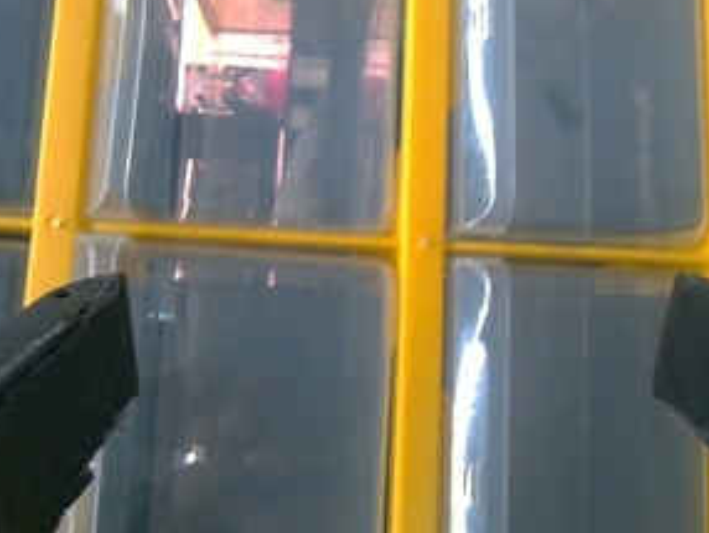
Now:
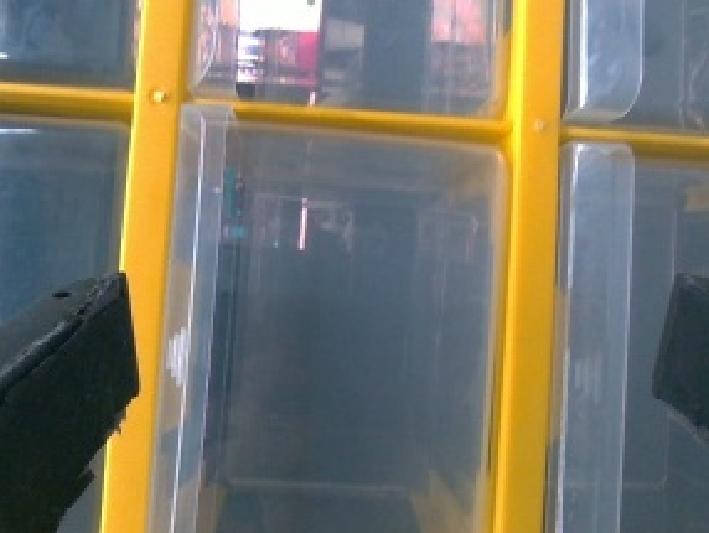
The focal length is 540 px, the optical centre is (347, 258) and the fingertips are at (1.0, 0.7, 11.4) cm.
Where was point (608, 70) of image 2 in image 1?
[485, 193]
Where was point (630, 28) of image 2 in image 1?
[504, 152]
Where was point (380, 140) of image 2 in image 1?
[272, 260]
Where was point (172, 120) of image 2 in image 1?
[69, 244]
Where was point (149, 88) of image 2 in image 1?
[47, 215]
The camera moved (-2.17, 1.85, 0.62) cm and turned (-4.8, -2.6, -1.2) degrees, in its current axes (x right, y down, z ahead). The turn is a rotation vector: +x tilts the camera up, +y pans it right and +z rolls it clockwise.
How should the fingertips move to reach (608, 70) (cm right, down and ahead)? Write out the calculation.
Same point in image 1: (485, 193)
Lens distortion: small
Corrected for the turn = (485, 193) rotated by (4.8, 2.6, 1.2) degrees = (515, 149)
Shift in x = 515 - 608 = -93 px
Pixels from centre = 515 - 347 = 168 px
Depth = (focal length * move right - pixels from centre * move ahead) / shift = (540 * (-2.17) - 168 * 0.62) / (-93) = (-1171.8 - 104.16) / (-93) = -1275.96 / (-93) = 13.7 cm
Right of the camera = (x - centre x) * depth / focal length = (608 - 347) * 13.7 / 540 = 6.6 cm
Down from the camera = (y - centre y) * depth / focal length = (70 - 258) * 13.7 / 540 = -4.8 cm
From the fingertips = (right, down, depth) - fingertips = (6.6, -4.8, 13.7) - (1.0, 0.7, 11.4) = (5.6, -5.5, 2.3) cm
Between the fingers? no
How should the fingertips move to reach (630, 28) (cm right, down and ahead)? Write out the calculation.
Same point in image 1: (504, 152)
Lens distortion: small
Corrected for the turn = (504, 152) rotated by (4.8, 2.6, 1.2) degrees = (537, 106)
Shift in x = 537 - 630 = -93 px
Pixels from centre = 537 - 347 = 190 px
Depth = (focal length * move right - pixels from centre * move ahead) / shift = (540 * (-2.17) - 190 * 0.62) / (-93) = (-1171.8 - 117.8) / (-93) = -1289.6 / (-93) = 13.9 cm
Right of the camera = (x - centre x) * depth / focal length = (630 - 347) * 13.9 / 540 = 7.3 cm
Down from the camera = (y - centre y) * depth / focal length = (28 - 258) * 13.9 / 540 = -5.9 cm
From the fingertips = (right, down, depth) - fingertips = (7.3, -5.9, 13.9) - (1.0, 0.7, 11.4) = (6.3, -6.6, 2.5) cm
Between the fingers? no
